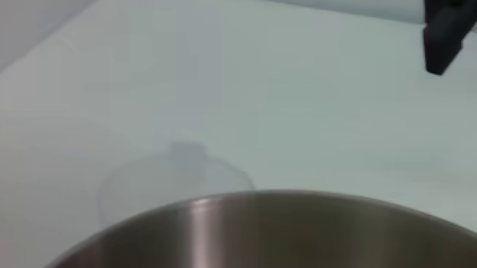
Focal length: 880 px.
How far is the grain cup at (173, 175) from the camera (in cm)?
55.2
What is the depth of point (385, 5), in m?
0.765
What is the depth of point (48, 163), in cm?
54.3
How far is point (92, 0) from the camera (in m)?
0.767
